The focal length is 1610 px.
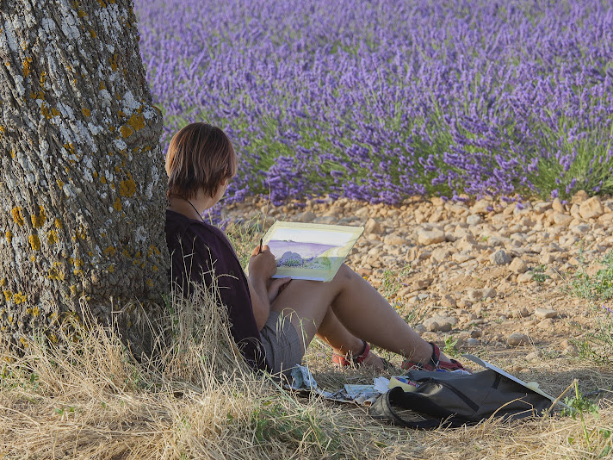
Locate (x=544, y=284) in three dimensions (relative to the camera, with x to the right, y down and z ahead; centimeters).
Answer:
(105, 24, 709)

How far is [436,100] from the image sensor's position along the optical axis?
987 centimetres

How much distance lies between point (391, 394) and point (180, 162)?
1143 millimetres

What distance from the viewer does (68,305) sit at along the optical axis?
408 cm

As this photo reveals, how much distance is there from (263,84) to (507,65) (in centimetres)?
194

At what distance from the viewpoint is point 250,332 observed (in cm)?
465

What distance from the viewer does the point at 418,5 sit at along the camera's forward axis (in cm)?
1549

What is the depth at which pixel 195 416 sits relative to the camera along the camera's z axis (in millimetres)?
3635

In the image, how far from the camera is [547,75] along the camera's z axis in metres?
9.91

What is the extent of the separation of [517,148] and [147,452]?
5478 millimetres

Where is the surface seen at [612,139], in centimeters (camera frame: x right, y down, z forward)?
(162, -48, 853)

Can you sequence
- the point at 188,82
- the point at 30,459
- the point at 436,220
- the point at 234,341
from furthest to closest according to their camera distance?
1. the point at 188,82
2. the point at 436,220
3. the point at 234,341
4. the point at 30,459

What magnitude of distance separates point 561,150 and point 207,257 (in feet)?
15.3

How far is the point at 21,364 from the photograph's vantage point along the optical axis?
4.09 metres

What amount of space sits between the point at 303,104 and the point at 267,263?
5582 millimetres

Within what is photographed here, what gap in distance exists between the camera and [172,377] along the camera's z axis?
13.9 ft

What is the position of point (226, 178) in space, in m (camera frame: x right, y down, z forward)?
(-0.25, -0.16, 5.03)

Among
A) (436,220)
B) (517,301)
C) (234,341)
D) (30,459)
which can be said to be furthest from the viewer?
(436,220)

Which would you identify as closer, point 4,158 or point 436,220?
point 4,158

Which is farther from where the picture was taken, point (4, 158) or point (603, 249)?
point (603, 249)

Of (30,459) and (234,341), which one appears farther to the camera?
(234,341)

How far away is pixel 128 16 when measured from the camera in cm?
415

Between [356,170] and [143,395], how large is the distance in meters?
5.93
